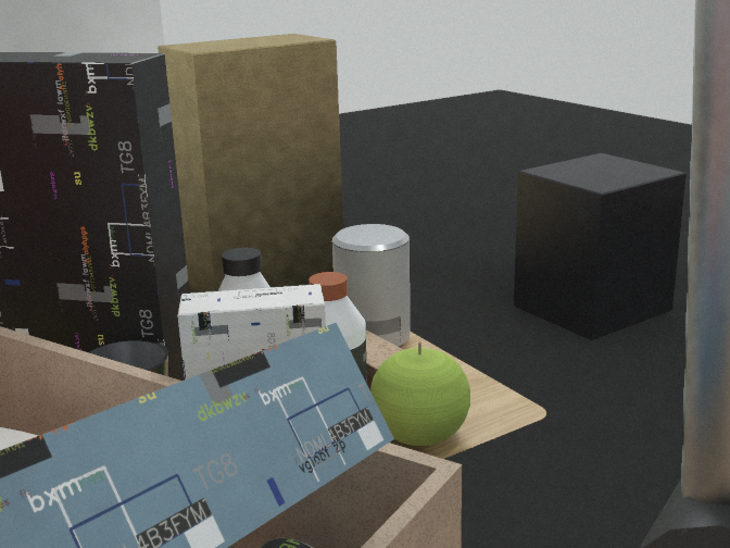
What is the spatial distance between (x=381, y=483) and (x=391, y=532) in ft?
0.24

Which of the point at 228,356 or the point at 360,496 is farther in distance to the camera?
the point at 228,356

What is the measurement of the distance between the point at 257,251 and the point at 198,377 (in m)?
0.36

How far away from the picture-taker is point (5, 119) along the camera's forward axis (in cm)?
68.8

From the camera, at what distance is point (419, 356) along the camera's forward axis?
2.301 ft

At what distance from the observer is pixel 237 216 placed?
2.83 m

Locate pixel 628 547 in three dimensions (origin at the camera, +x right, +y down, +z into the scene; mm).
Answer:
(518, 537, 1770)

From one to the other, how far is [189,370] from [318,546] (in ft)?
0.44

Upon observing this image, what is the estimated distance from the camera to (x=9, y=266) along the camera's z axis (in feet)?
2.41

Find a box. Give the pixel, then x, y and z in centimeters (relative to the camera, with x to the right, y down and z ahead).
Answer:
(55,192), at (-23.7, -6.2, 70.1)

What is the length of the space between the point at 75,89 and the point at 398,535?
0.42 metres

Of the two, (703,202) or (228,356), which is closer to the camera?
(703,202)

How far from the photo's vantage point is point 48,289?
73.5 cm

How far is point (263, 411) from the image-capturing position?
37.8 centimetres

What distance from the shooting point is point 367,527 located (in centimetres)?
51.3

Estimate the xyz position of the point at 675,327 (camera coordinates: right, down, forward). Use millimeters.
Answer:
(939, 163, 2722)

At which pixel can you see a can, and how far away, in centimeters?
[377,277], 84.5 centimeters

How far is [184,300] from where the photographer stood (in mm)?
581
